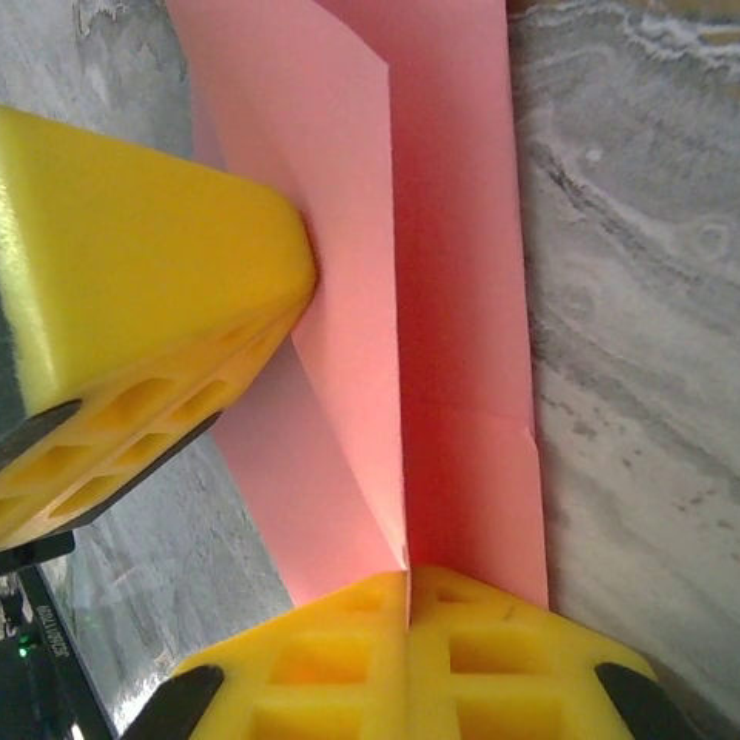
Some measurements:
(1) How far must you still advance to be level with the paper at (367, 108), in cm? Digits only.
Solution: 2.6
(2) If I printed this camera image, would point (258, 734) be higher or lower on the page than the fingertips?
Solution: lower
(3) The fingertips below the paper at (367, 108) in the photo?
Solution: yes
